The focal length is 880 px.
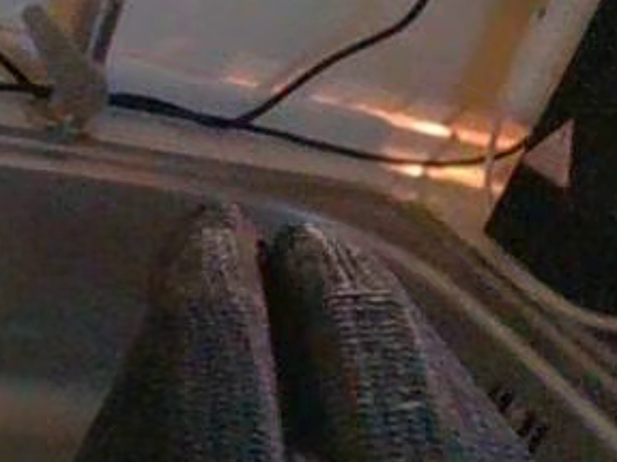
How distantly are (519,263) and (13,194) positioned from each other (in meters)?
0.34

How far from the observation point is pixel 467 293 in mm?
544

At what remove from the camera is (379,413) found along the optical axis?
6.6 cm

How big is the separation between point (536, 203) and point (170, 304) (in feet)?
1.79

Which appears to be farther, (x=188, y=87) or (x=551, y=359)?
(x=188, y=87)

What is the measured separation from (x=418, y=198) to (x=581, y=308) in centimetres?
13.6

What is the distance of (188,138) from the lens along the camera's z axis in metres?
0.57

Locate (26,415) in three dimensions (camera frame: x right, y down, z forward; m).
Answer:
(-0.170, 0.112, 0.512)

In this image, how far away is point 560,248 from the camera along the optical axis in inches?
22.84

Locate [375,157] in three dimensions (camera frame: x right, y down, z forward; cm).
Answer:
(4.9, -5.7, 67.8)

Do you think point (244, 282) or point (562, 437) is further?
point (562, 437)

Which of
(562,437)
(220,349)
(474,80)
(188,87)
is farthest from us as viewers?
(474,80)

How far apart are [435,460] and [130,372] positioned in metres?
0.03

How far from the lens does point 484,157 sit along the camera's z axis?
0.71m

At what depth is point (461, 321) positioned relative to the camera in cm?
53.3

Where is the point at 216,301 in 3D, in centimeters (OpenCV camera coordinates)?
(-0.8, 0.6, 7.4)

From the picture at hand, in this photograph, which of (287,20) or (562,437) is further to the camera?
(287,20)

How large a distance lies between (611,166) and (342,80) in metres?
0.20

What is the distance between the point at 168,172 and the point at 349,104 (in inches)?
7.63

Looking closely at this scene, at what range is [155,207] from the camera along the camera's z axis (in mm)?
503

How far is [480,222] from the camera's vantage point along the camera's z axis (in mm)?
642

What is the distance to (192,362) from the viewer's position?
0.222 feet

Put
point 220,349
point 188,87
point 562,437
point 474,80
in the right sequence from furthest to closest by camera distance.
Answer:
point 474,80 → point 188,87 → point 562,437 → point 220,349
